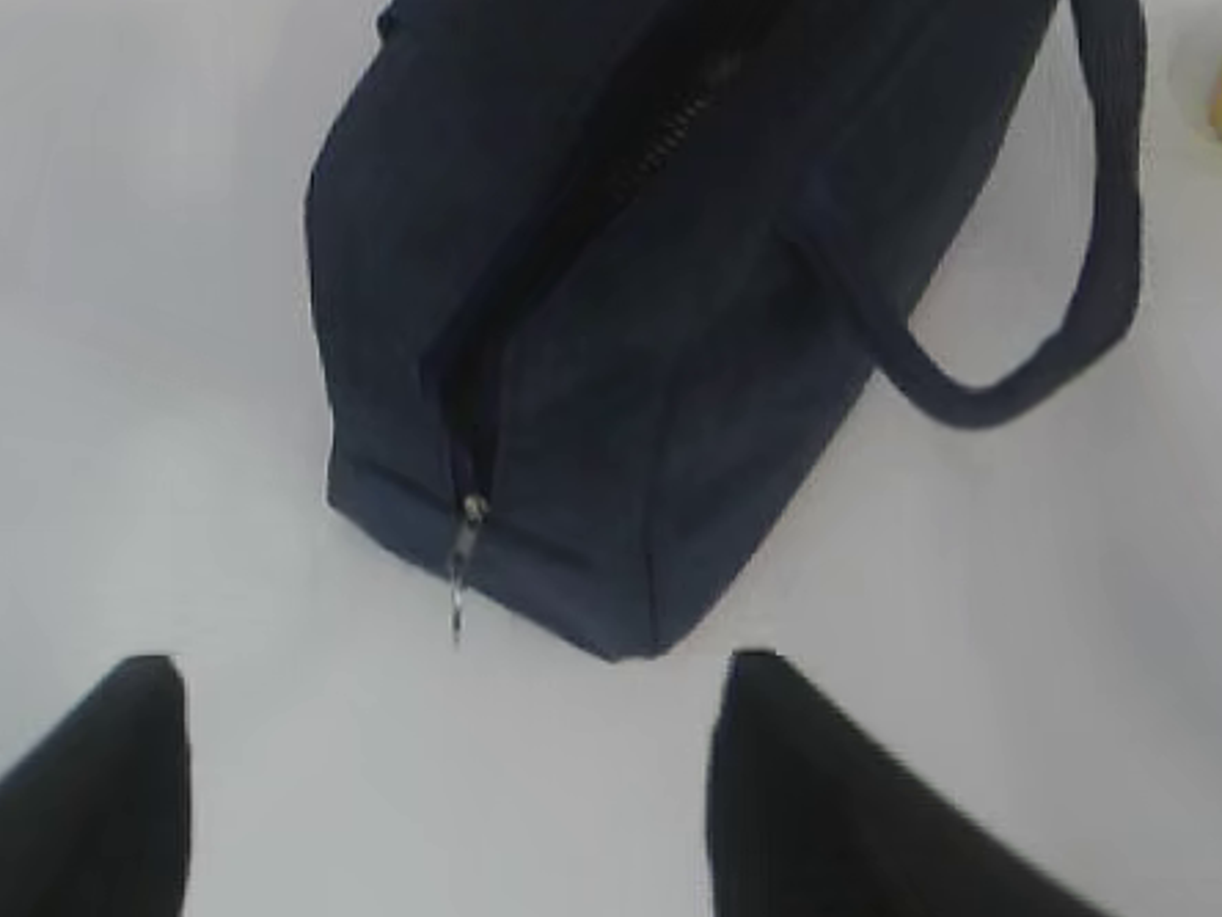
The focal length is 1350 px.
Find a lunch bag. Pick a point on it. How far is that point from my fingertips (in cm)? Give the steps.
Where the fingertips would meet: at (449, 746), depth ≈ 12.0 cm
Lunch bag: at (659, 158), depth ≈ 31.5 cm
Forward = object depth - fingertip depth = 31.5 - 12.0 = 19.5 cm
Right of the fingertips ≈ 5.2 cm
Down from the fingertips ≈ -8.6 cm
Distance = √(forward² + right² + down²) = √(19.5² + 5.2² + (-8.6)²) = 21.9 cm
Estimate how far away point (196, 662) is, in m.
0.438
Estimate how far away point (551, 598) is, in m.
0.400
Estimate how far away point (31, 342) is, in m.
0.499
